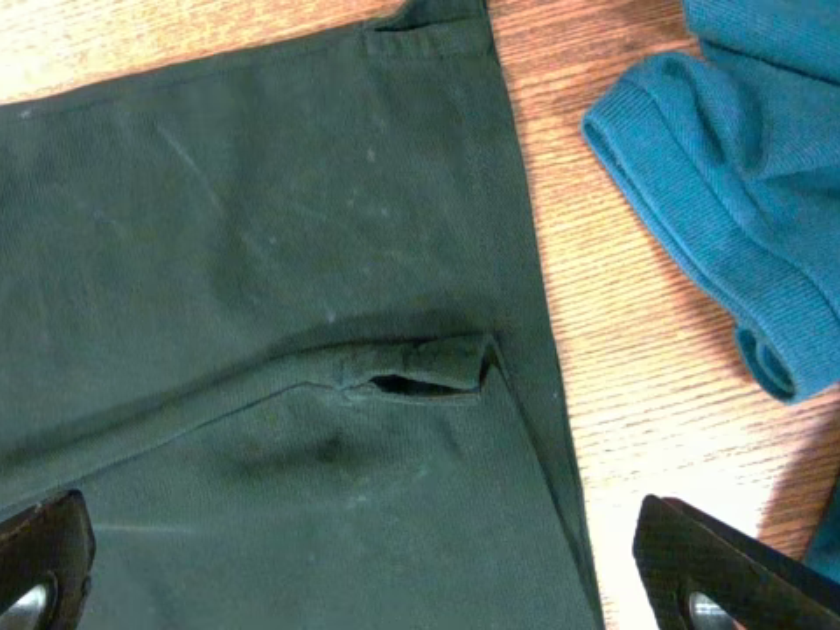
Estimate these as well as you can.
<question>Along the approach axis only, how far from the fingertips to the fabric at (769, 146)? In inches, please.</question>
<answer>approx. 4.4 inches</answer>
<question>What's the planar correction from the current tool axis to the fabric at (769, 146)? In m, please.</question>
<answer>0.123 metres to the right, then 0.045 metres up</answer>
